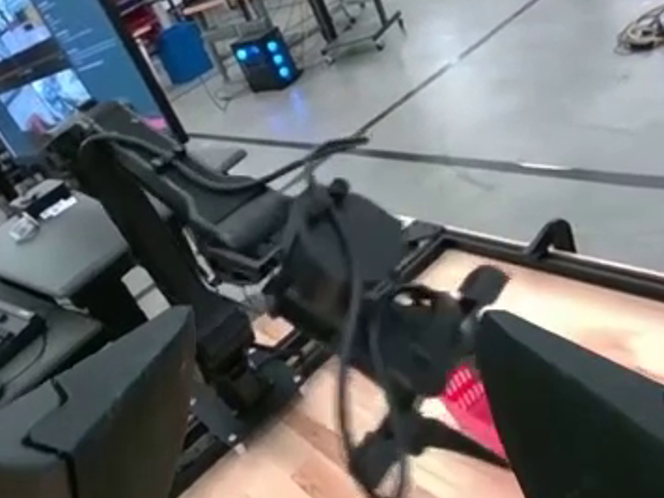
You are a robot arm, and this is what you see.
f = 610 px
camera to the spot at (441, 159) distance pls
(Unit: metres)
3.240 m.
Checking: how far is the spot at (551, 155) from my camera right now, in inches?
Maybe 113.0 in.
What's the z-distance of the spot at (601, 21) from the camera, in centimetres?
Close to 393.3 cm.
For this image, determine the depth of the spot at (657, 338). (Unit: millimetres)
651 mm from the camera.
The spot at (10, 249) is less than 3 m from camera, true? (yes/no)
yes
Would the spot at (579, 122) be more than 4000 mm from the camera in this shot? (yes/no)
no
